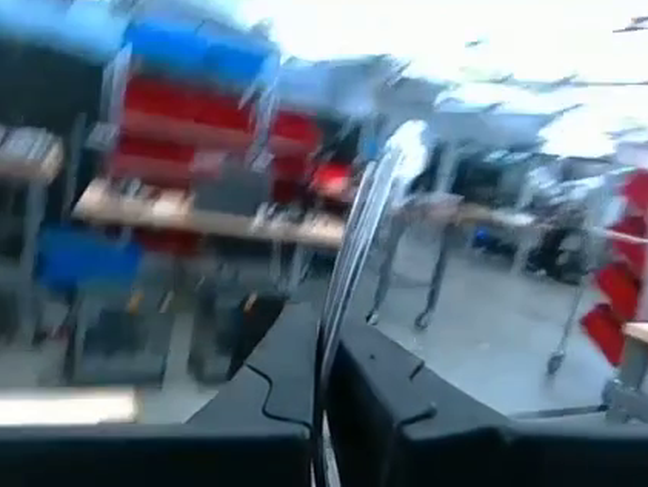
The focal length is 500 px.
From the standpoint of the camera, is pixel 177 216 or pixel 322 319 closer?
pixel 322 319

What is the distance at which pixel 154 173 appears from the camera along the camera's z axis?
341.0 cm

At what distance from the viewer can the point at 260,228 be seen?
312.2 cm

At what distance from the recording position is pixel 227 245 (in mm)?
3537

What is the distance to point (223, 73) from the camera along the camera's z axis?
3.55m

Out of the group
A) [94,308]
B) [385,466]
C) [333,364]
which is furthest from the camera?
[94,308]

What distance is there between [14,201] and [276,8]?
2574mm

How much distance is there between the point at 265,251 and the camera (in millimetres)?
3637

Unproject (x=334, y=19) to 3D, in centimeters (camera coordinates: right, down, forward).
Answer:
(8.0, -186.8, 411.0)

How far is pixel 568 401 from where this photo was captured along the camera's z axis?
11.136 feet

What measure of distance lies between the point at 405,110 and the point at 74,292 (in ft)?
10.79

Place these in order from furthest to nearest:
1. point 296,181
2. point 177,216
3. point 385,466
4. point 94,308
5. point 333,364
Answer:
point 296,181, point 177,216, point 94,308, point 333,364, point 385,466

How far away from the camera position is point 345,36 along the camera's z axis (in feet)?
13.79

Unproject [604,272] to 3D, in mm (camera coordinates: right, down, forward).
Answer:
(1954, 197, 3705)

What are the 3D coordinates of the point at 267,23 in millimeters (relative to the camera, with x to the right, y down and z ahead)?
(-473, -1801, 3989)

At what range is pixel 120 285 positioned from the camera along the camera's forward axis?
88.52 inches

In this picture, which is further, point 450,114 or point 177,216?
point 450,114

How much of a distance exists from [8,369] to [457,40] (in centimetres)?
404.0

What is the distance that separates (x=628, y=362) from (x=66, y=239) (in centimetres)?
287.8

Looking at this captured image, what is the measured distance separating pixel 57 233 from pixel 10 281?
0.42 meters

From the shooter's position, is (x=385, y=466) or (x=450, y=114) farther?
(x=450, y=114)

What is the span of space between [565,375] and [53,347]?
3485 mm

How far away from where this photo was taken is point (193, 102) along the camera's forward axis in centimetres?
348.9
